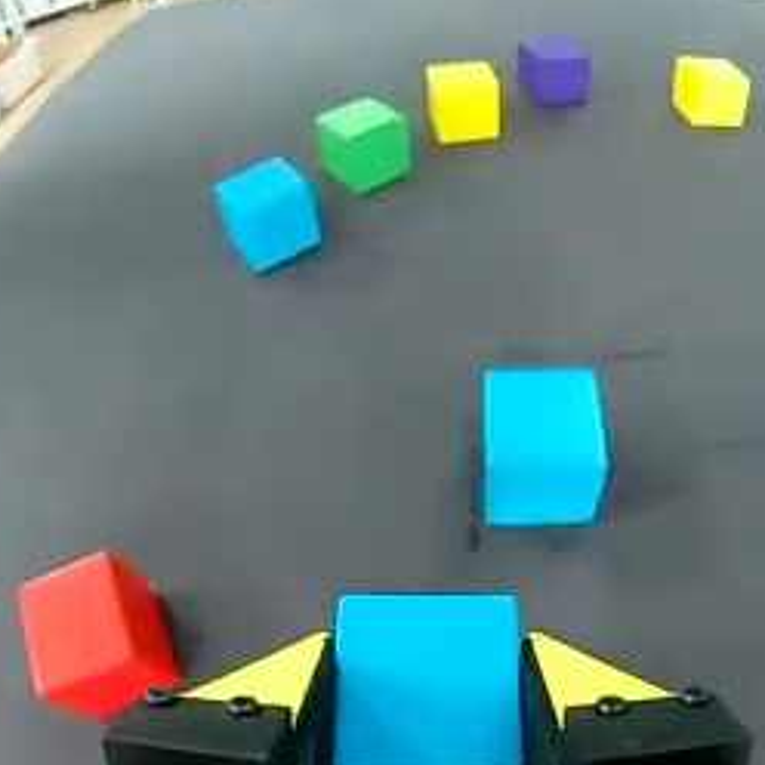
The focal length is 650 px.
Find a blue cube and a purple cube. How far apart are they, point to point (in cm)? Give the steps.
Blue cube: pixel (544, 442), depth ~ 15.9 cm
Purple cube: pixel (550, 60), depth ~ 30.6 cm
Offset in the image plane ~ 19.3 cm
Depth offset = 30.6 - 15.9 = 14.7 cm
Straight-line distance = sqrt(offset in the image plane**2 + depth offset**2) = sqrt(19.3**2 + 14.7**2) = 24.3 cm
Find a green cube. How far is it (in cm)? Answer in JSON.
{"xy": [365, 137], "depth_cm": 26.2}
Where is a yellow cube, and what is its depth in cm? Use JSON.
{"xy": [464, 90], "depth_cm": 28.6}
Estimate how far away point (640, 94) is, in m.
0.337
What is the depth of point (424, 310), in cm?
23.2
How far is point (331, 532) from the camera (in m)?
0.179
